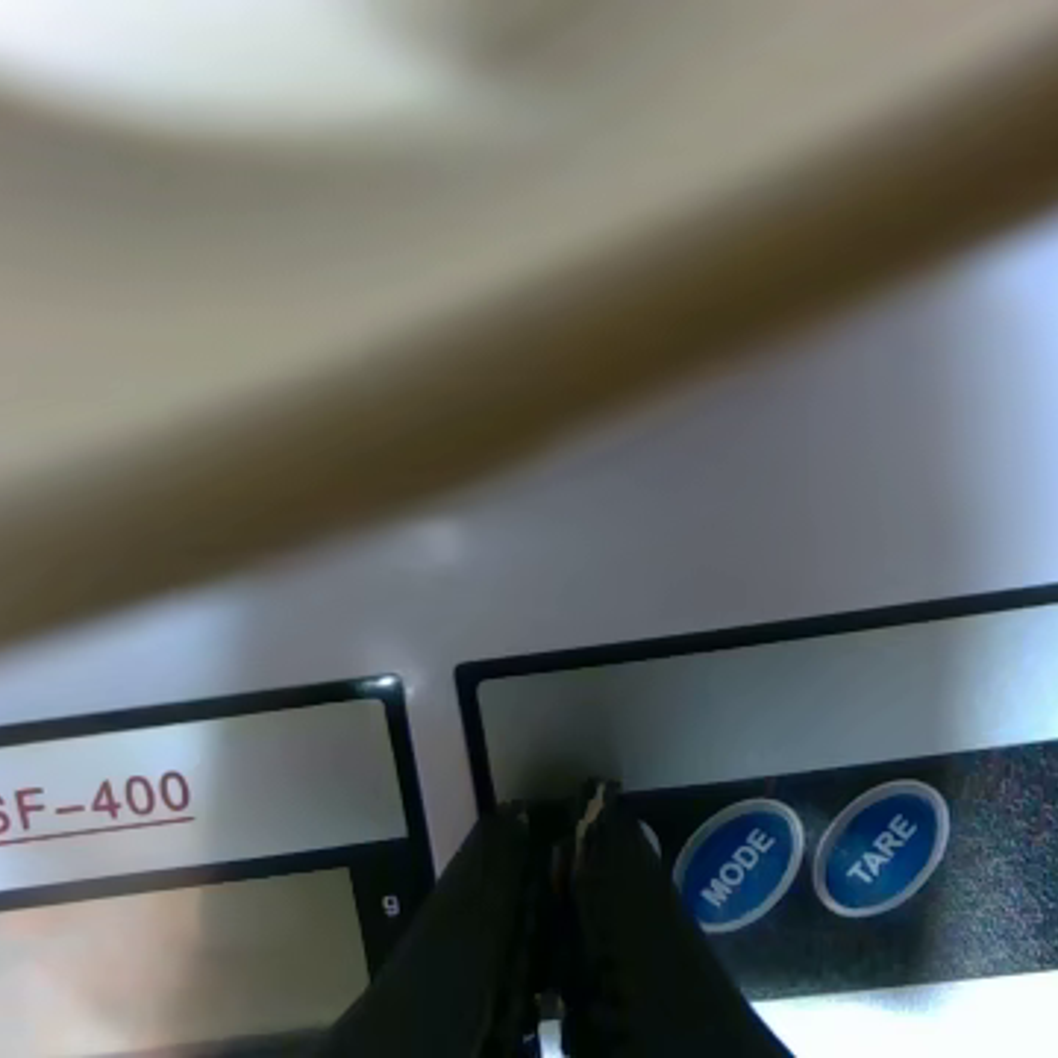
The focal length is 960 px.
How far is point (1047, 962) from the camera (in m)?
0.095
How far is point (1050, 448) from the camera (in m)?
0.089
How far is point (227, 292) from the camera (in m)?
0.095
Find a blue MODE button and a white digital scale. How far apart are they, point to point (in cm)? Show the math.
Blue MODE button: at (739, 862), depth ≈ 9.5 cm
White digital scale: at (824, 603), depth ≈ 9.1 cm
Offset across the image ≈ 2.7 cm
Depth offset = 9.5 - 9.1 = 0.4 cm
Straight-line distance = sqrt(offset across the image^2 + depth offset^2) = sqrt(2.7^2 + 0.4^2) = 2.7 cm
